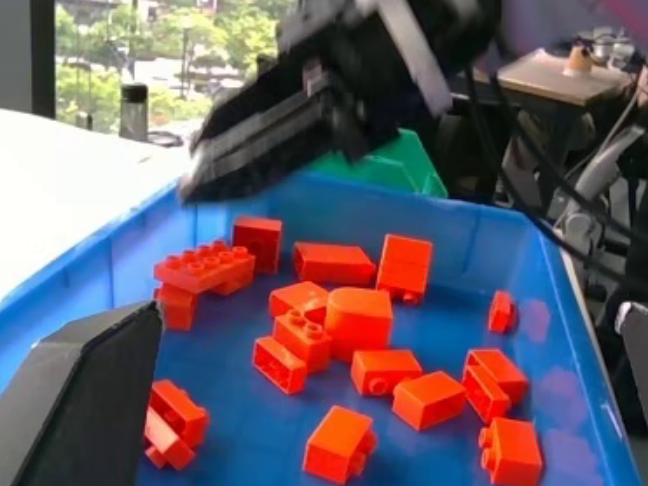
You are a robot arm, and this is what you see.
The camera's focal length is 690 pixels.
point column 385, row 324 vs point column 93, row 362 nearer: point column 93, row 362
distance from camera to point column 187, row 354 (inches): 14
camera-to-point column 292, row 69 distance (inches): 11
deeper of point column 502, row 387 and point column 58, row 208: point column 58, row 208
